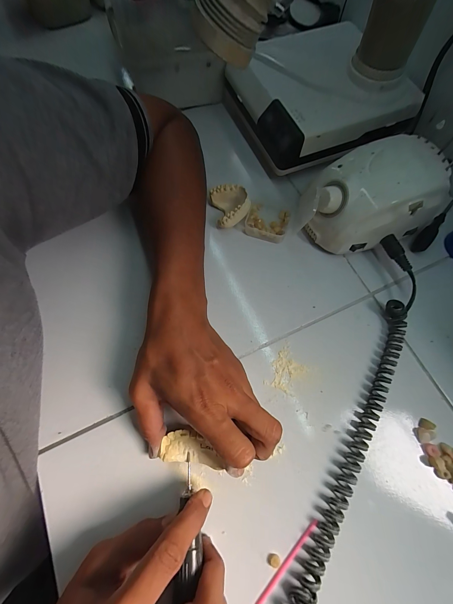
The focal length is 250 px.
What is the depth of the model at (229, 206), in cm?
32.7
